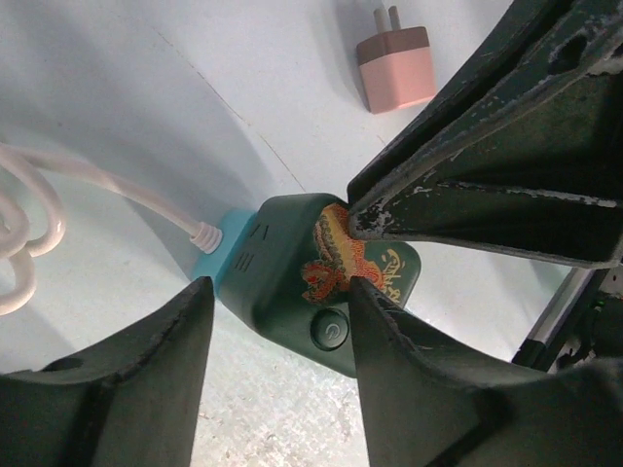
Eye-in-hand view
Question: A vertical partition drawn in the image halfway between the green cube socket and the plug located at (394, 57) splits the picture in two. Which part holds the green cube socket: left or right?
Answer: left

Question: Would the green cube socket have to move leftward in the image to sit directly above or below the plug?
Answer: no

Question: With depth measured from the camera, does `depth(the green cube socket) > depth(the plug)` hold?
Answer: no

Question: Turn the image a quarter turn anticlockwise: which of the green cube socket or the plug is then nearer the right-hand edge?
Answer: the green cube socket

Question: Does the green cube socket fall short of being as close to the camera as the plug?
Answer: no

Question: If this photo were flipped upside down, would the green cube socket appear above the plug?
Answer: yes

